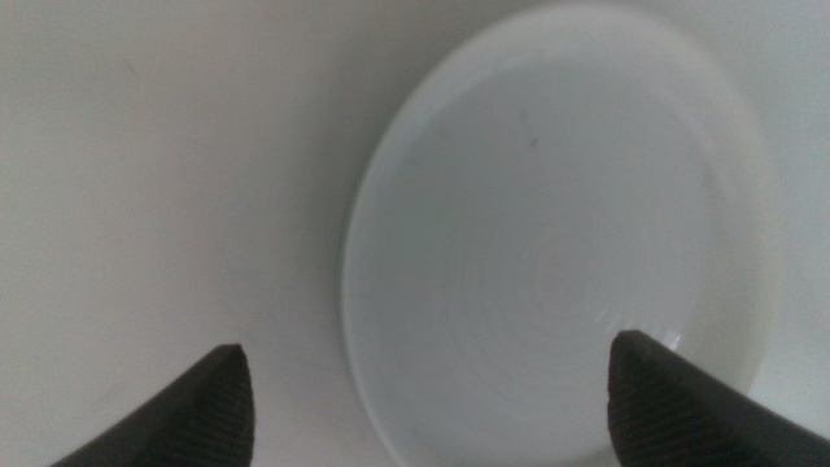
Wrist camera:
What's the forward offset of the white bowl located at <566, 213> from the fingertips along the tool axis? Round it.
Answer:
Around 0.12 m forward.
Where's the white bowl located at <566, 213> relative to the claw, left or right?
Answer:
From what I can see, right.
